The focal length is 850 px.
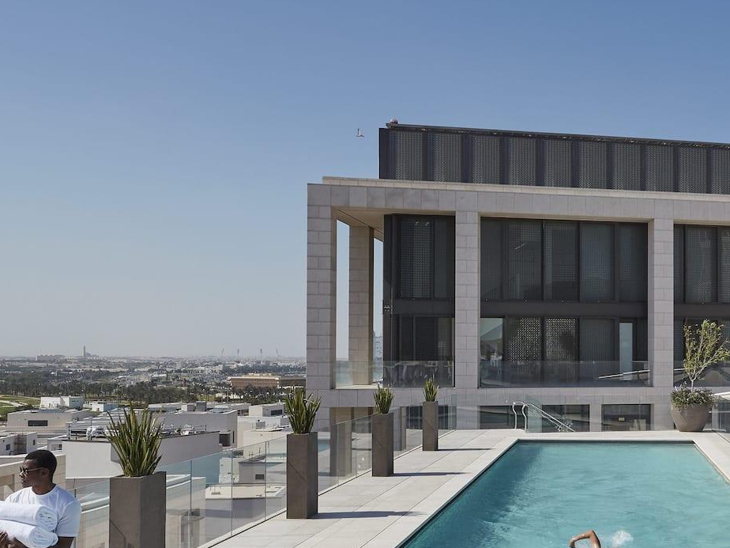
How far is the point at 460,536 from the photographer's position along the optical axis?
11849 mm

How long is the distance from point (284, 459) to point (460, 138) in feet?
79.7

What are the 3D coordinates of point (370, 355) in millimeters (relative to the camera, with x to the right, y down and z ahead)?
(447, 3051, 32142)

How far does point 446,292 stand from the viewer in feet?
104

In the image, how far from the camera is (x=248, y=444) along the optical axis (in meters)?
12.0

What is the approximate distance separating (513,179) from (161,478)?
92.2 feet

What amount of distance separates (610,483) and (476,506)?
11.6 feet

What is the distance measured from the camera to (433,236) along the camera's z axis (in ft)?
105

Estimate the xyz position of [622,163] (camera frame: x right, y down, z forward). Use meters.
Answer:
(10.92, -4.67, 34.79)

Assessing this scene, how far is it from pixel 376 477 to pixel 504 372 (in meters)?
13.8

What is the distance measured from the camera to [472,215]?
30.5m

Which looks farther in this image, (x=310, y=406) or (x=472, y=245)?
(x=472, y=245)

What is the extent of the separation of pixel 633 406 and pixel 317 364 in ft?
36.3

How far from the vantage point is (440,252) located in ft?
105

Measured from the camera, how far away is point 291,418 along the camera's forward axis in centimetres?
1322

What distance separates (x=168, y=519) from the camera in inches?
376

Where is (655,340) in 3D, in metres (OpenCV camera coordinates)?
(10.45, 2.34, 29.08)

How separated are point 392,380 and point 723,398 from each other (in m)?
11.8

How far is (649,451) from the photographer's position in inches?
801
